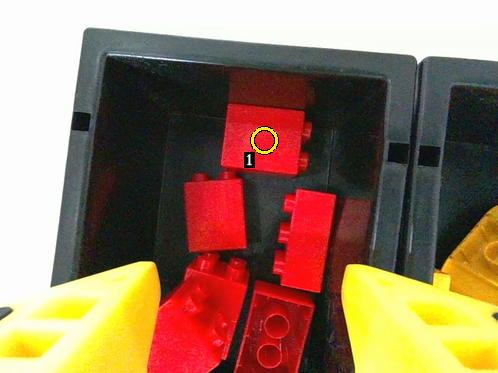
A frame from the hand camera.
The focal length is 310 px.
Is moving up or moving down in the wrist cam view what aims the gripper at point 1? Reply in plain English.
Up in the wrist-cam view.
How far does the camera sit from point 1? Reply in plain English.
Roughly 150 mm.
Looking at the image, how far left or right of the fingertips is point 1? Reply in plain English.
It's 6 mm to the right.
